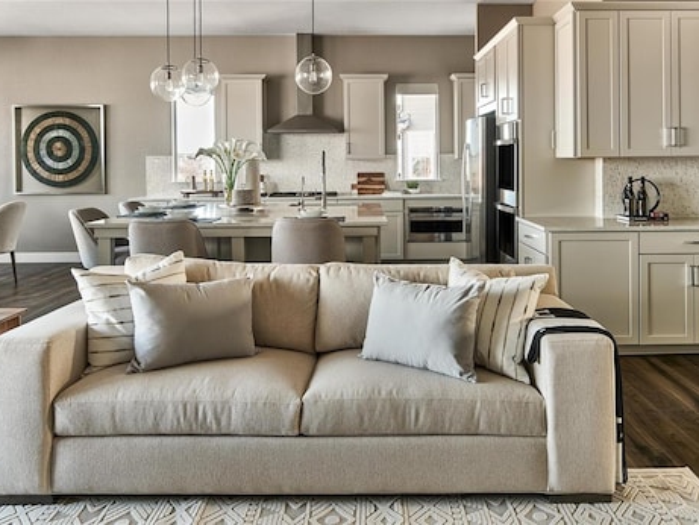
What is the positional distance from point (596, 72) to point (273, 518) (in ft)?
12.9

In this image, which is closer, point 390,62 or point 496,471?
point 496,471

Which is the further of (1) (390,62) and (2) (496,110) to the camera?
(1) (390,62)

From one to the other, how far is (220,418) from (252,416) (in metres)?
0.11

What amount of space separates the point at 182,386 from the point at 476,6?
6380 mm

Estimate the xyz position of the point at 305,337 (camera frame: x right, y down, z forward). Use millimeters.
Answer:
(-182, 311, 3717)

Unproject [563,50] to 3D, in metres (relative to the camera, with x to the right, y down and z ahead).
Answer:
(1.47, -1.45, 6.12)

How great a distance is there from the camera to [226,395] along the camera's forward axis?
3081 millimetres

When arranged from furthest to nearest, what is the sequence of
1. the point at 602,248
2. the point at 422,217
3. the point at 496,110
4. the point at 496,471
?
the point at 422,217 → the point at 496,110 → the point at 602,248 → the point at 496,471

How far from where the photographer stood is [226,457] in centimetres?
307

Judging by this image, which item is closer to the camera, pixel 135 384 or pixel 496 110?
pixel 135 384

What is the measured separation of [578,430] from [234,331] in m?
1.33

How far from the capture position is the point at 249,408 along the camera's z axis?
10.0ft

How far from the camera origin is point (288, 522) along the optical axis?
297 centimetres

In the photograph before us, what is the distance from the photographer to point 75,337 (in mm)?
3315

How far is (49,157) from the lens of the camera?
11.0m

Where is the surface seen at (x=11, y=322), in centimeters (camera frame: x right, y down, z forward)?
(-145, 26, 387)

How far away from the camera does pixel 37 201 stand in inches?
435

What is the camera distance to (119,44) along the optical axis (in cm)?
1079

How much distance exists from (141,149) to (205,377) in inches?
321

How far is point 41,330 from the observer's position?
3221 millimetres

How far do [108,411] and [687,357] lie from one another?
12.5ft

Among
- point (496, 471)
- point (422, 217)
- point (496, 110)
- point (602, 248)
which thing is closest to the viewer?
point (496, 471)
